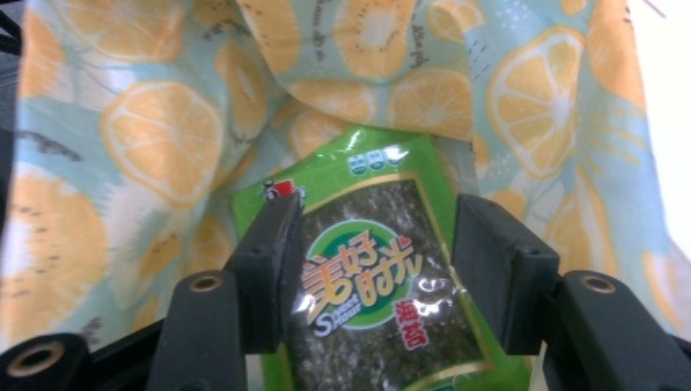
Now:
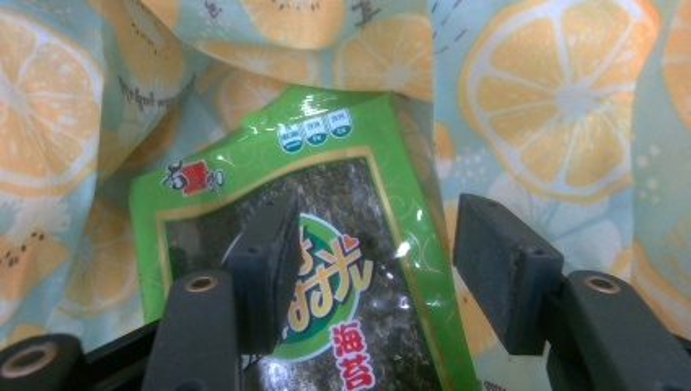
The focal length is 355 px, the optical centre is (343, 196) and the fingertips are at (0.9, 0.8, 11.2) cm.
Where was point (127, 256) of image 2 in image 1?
[219, 254]
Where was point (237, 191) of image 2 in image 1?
[315, 203]
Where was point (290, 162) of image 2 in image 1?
[357, 182]
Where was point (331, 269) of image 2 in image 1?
[391, 261]
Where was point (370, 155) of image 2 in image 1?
[417, 178]
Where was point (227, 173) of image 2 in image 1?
[308, 189]
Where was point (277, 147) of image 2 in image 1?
[347, 171]
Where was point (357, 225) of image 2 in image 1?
[410, 229]
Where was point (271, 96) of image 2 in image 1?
[334, 133]
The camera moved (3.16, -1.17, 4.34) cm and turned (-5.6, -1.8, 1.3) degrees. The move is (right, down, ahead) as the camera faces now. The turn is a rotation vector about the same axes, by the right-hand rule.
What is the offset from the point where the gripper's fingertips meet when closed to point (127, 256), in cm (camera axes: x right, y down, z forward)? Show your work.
In image 1: (219, 254)
Lens distortion: small
Corrected for the turn = (219, 254) rotated by (5.6, 1.8, -1.3) degrees = (234, 221)
Parallax in x = 234 - 127 = 107 px
Pixels from centre = 234 - 343 = -109 px
Depth = (focal length * move right - pixels from centre * move ahead) / parallax = (355 * 3.16 - (-109) * 4.34) / 107 = (1121.8 - (-473.06)) / 107 = 1594.86 / 107 = 14.9 cm
Right of the camera = (x - centre x) * depth / focal length = (127 - 343) * 14.9 / 355 = -9.1 cm
Down from the camera = (y - centre y) * depth / focal length = (256 - 196) * 14.9 / 355 = 2.5 cm
From the fingertips = (right, down, depth) - fingertips = (-9.1, 2.5, 14.9) - (0.9, 0.8, 11.2) = (-10.0, 1.7, 3.7) cm
If I closed now, would that point be between the fingertips? no
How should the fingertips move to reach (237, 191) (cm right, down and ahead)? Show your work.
In image 1: (315, 203)
Lens distortion: small
Corrected for the turn = (315, 203) rotated by (5.6, 1.8, -1.3) degrees = (326, 169)
Parallax in x = 326 - 237 = 89 px
Pixels from centre = 326 - 343 = -17 px
Depth = (focal length * move right - pixels from centre * move ahead) / parallax = (355 * 3.16 - (-17) * 4.34) / 89 = (1121.8 - (-73.78)) / 89 = 1195.58 / 89 = 13.4 cm
Right of the camera = (x - centre x) * depth / focal length = (237 - 343) * 13.4 / 355 = -4.0 cm
Down from the camera = (y - centre y) * depth / focal length = (191 - 196) * 13.4 / 355 = -0.2 cm
From the fingertips = (right, down, depth) - fingertips = (-4.0, -0.2, 13.4) - (0.9, 0.8, 11.2) = (-4.9, -1.0, 2.2) cm
If I closed now, would that point be between the fingertips? no
